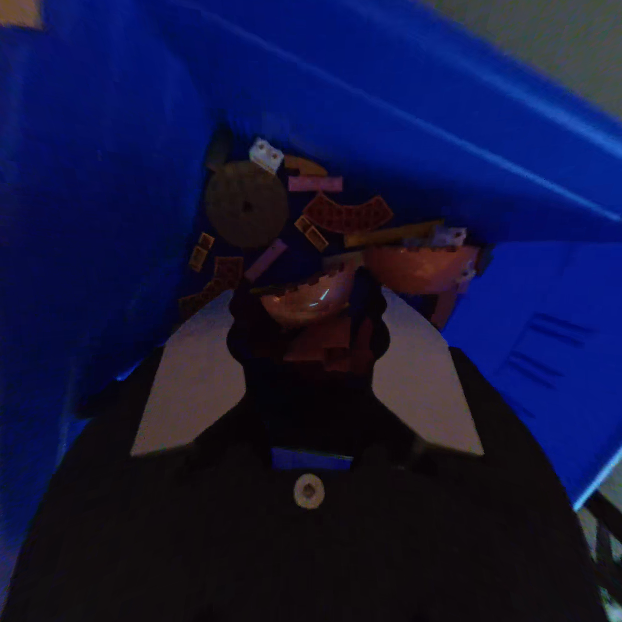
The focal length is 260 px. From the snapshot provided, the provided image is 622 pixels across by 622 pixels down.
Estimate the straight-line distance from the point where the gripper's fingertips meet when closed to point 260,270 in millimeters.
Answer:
38

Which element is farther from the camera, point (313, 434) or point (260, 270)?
point (260, 270)

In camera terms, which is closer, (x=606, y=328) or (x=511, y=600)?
(x=511, y=600)

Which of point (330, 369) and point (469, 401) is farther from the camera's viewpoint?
point (330, 369)

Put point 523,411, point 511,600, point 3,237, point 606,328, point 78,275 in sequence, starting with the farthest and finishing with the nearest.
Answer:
point 523,411
point 606,328
point 78,275
point 3,237
point 511,600

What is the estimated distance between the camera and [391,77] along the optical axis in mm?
70

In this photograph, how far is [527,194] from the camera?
10.2 cm

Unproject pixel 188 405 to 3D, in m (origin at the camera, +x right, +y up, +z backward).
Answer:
(-0.033, -0.025, -0.069)

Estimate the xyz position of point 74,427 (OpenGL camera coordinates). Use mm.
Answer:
(-96, -48, -107)

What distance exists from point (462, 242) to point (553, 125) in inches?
3.94

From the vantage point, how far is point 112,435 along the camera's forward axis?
62 millimetres

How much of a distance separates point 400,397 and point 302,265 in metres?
0.113

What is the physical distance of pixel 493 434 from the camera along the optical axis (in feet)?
0.206

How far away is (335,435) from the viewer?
0.434 feet

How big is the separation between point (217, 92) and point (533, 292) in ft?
0.594

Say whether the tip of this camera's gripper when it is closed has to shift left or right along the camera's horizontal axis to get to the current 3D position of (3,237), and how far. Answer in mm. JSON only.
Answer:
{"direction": "left", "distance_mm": 72}

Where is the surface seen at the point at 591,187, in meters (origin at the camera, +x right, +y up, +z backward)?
(0.091, 0.040, -0.085)

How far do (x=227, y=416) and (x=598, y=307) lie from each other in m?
0.159

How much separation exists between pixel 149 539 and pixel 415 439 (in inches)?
2.18

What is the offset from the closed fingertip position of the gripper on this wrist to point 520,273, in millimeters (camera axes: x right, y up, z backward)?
(122, 11, -8)

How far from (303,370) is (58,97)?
152mm

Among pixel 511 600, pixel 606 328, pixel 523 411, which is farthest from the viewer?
pixel 523 411

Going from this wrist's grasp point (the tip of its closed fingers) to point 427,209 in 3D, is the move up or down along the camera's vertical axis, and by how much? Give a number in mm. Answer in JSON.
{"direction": "up", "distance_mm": 49}

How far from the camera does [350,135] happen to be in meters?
0.106

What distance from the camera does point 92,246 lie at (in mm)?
87

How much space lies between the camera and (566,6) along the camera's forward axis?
0.455ft

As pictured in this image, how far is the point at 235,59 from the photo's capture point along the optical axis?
0.084 metres
